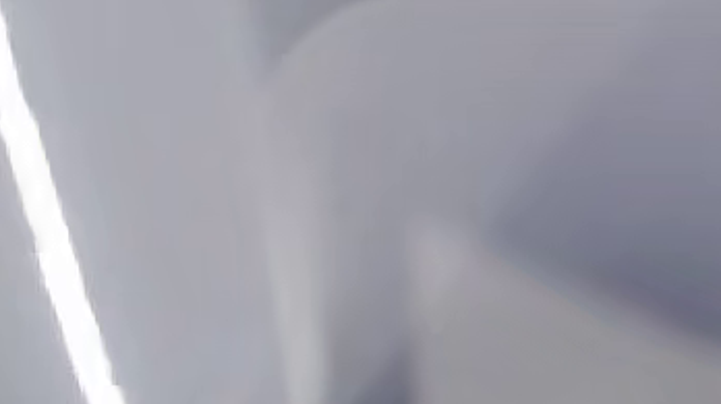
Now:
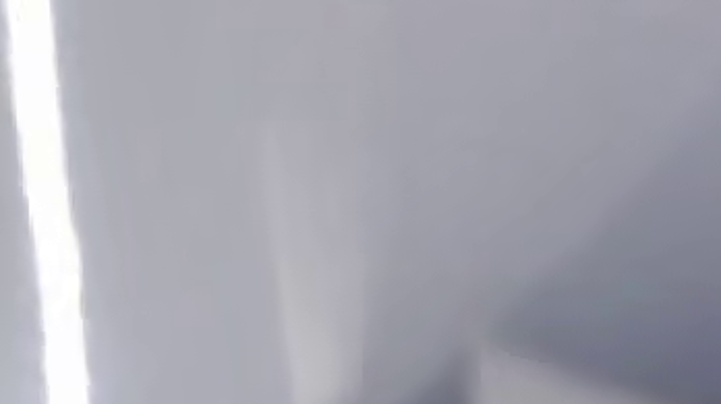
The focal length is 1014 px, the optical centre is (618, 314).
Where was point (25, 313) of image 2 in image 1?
out of view
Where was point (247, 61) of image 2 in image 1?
out of view
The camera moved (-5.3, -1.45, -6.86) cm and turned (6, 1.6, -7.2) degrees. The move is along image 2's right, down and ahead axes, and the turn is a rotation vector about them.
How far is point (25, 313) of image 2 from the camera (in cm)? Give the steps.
Same point in image 1: out of view, so can't triangulate
Depth ~ 20.1 cm
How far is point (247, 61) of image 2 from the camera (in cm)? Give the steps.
Same point in image 1: out of view, so can't triangulate
Depth ~ 17.6 cm
